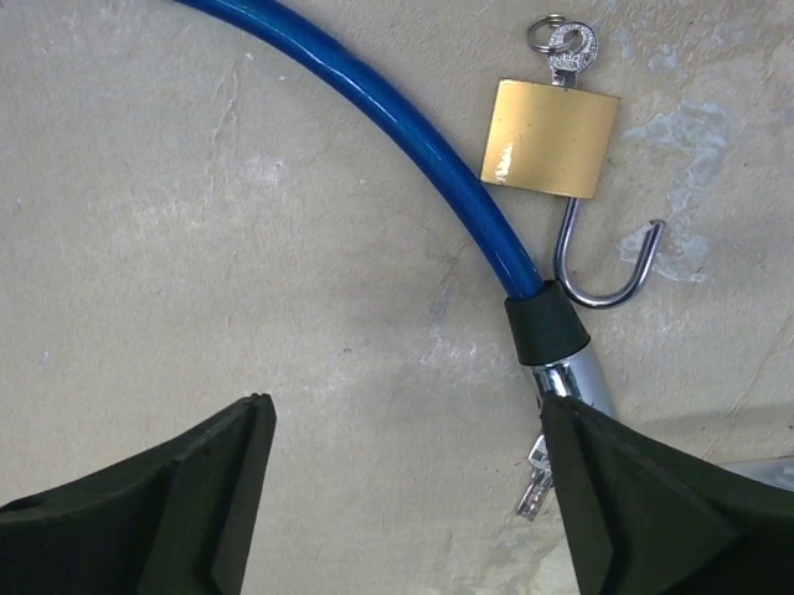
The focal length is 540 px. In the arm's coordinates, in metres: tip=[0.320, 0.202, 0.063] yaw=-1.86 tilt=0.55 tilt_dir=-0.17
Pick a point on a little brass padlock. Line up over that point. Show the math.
Little brass padlock: pixel (555, 120)
Going straight down, the gripper lands at: (421, 341)
Offset right in the image: about 0.041 m
Offset up in the image: about 0.076 m
Image right, in the arm's axes = (cos(yaw), sin(yaw)) = (cos(-1.86), sin(-1.86)) = (-0.285, -0.958)
Image up, in the arm's axes = (-sin(yaw), cos(yaw)) = (0.958, -0.285)
Move = offset right * image right + offset up * image up = 0.041 * (-0.285, -0.958) + 0.076 * (0.958, -0.285) = (0.061, -0.061) m
New position = tip + move = (0.320, 0.202) + (0.061, -0.061) = (0.381, 0.141) m
Distance to move = sqrt(0.061^2 + (-0.061)^2) = 0.086 m
Lined up before the move (within 0.02 m)? 0.086 >= 0.02, so no
